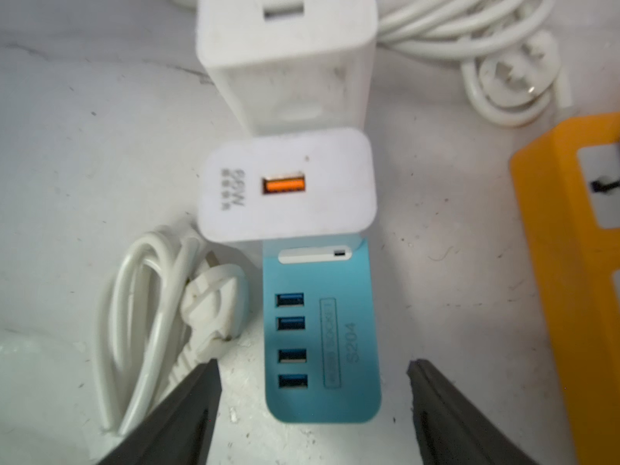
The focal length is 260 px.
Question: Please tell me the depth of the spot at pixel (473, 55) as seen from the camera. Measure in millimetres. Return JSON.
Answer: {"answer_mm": 132}

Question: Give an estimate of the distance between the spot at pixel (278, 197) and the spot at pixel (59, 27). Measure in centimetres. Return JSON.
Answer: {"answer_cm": 27.5}

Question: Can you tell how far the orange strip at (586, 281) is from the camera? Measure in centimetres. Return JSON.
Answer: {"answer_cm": 10.7}

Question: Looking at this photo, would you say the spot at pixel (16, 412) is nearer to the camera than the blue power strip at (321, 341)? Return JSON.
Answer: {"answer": false}

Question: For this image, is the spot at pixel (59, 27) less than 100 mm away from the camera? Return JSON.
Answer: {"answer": false}

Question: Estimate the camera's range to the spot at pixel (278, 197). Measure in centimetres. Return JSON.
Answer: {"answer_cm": 7.4}

